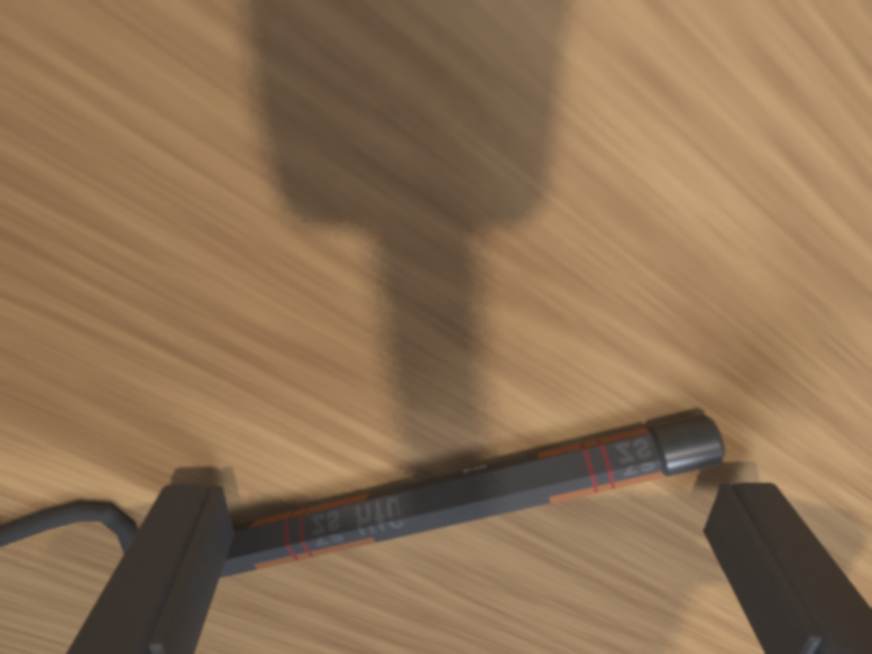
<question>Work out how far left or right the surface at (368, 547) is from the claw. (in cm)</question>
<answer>Left: 2.1 cm.</answer>
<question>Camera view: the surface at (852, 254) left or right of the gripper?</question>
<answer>Right.</answer>
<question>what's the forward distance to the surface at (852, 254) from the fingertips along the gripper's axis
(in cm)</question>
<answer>0.6 cm.</answer>
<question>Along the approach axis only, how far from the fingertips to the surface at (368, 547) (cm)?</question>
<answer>0.7 cm.</answer>
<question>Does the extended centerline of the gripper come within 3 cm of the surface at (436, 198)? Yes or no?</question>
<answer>No.</answer>
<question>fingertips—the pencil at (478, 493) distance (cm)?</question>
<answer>0.5 cm.</answer>
